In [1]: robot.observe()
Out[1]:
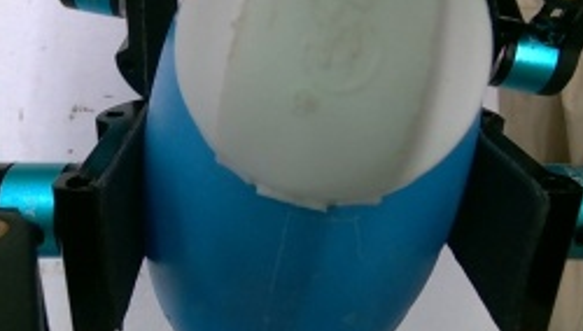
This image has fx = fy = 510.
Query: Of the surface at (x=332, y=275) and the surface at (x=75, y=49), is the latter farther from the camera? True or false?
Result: True.
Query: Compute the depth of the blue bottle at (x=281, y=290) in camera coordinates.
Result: About 8.5 cm.
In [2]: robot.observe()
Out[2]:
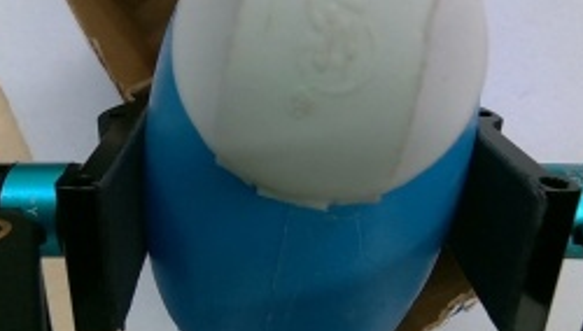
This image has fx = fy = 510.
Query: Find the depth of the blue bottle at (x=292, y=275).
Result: About 8.5 cm.
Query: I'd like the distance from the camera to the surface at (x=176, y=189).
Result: About 8.4 cm.
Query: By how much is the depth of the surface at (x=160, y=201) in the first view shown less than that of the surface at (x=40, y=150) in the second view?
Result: 30.2 cm.
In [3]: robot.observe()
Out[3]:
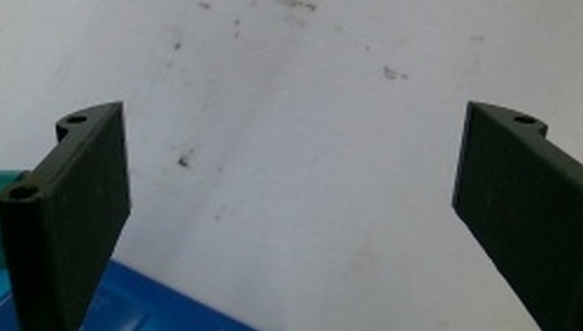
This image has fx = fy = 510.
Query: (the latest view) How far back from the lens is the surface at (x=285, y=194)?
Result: About 33.4 cm.
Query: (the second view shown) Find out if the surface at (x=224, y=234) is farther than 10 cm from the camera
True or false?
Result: False.
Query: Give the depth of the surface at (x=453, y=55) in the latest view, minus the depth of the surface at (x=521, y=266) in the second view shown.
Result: 24.1 cm.
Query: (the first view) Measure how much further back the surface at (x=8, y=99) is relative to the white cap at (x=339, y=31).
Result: About 21.0 cm.
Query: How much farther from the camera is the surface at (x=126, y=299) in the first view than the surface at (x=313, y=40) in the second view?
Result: 2.4 cm.
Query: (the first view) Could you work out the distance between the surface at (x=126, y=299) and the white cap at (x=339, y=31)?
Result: About 5.9 cm.
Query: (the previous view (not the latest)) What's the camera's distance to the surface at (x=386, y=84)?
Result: About 6.7 cm.
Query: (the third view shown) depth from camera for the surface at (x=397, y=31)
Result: About 32.3 cm.
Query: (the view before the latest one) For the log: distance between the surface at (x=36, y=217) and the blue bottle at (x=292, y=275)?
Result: About 4.3 cm.
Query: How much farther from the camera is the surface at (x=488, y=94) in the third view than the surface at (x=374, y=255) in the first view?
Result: 24.4 cm.
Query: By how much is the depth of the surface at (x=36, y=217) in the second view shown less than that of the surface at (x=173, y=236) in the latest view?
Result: 25.9 cm.
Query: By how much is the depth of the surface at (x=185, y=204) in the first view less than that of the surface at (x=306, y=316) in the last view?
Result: 26.1 cm.
